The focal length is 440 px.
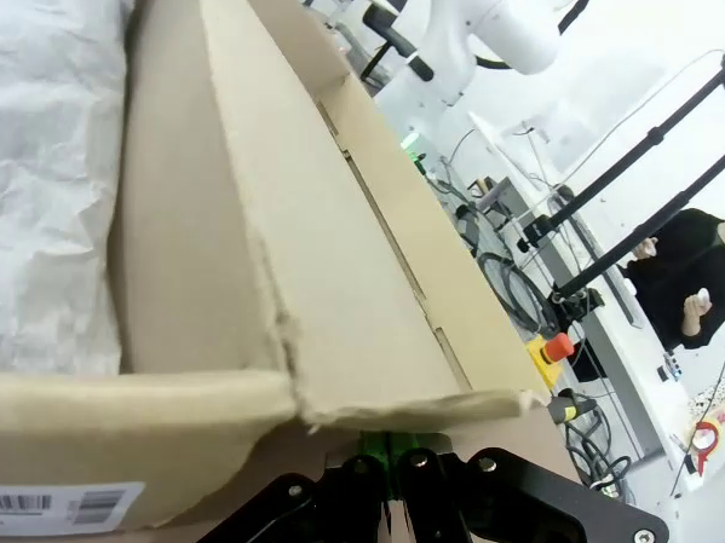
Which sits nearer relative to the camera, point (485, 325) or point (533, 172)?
point (485, 325)

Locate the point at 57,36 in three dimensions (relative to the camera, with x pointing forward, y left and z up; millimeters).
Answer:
(130, 125, 98)

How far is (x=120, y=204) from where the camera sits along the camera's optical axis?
0.15 metres

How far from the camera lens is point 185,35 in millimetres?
134

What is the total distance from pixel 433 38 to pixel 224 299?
0.76m

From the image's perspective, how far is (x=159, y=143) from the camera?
12.7 cm

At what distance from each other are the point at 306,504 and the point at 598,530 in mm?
61

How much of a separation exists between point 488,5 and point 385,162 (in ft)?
1.34

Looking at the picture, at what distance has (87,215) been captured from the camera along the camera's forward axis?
12.3 centimetres

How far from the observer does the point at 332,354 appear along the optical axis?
0.245ft

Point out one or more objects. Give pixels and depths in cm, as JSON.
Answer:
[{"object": "barcode label", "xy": [52, 506], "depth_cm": 5.2}]

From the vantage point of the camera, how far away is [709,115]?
1.86 meters

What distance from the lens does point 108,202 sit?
5.51 inches

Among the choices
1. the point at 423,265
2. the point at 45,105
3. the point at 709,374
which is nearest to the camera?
the point at 45,105

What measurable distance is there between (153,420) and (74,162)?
12.4 cm

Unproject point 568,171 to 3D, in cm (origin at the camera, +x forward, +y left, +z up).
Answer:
(98.1, -50.6, 25.2)

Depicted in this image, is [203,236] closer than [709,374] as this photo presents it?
Yes

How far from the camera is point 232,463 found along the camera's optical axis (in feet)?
0.21
